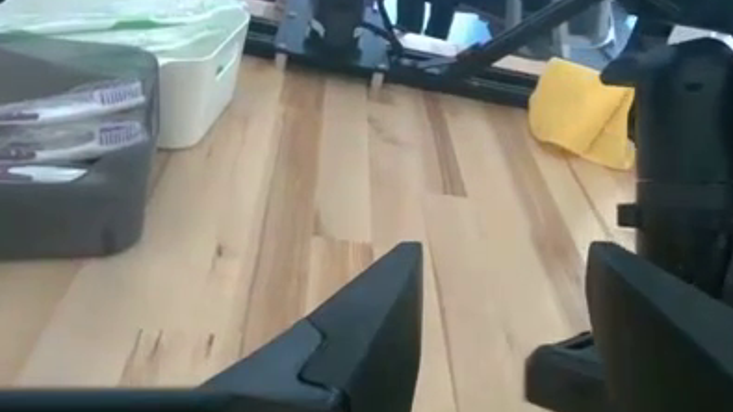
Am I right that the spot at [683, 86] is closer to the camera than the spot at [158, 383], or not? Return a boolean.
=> true
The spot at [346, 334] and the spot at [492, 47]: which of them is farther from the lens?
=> the spot at [492, 47]
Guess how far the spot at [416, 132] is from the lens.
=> approx. 607 millimeters
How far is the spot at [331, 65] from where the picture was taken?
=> approx. 672 millimeters
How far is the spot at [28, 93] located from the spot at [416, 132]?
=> approx. 326 millimeters
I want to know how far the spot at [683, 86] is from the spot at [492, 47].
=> approx. 472 millimeters
